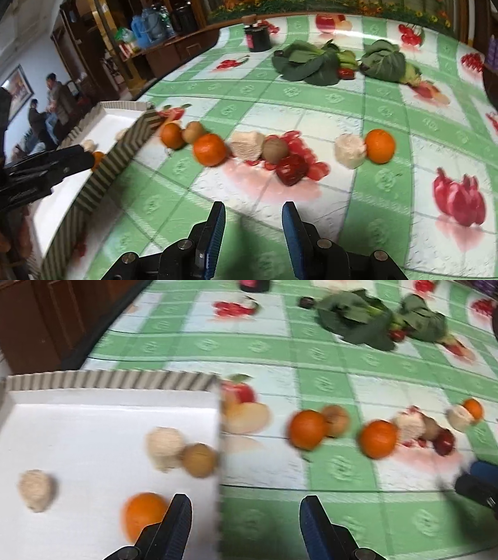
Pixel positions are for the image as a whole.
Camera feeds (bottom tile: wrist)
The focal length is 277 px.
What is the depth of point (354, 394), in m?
0.260
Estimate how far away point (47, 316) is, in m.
0.981
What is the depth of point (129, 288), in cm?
41.3
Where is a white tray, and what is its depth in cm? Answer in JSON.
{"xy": [91, 422], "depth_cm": 21.2}
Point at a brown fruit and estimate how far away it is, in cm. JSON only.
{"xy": [199, 460], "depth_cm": 18.0}
